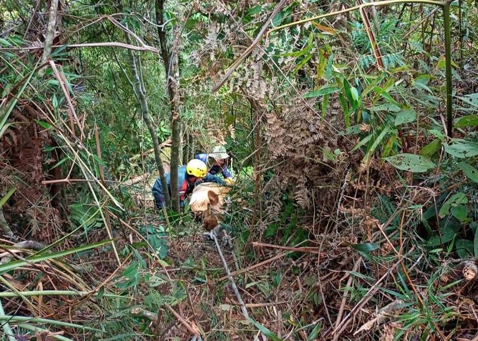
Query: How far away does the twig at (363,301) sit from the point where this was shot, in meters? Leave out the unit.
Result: 3.01
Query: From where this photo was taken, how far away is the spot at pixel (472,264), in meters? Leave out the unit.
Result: 2.82
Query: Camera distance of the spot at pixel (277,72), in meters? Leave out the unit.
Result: 3.50
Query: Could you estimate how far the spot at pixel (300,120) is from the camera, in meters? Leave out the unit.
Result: 3.43
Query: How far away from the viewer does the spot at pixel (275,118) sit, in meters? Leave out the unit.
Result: 3.47
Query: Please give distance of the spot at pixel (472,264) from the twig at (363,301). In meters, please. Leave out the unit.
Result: 0.57
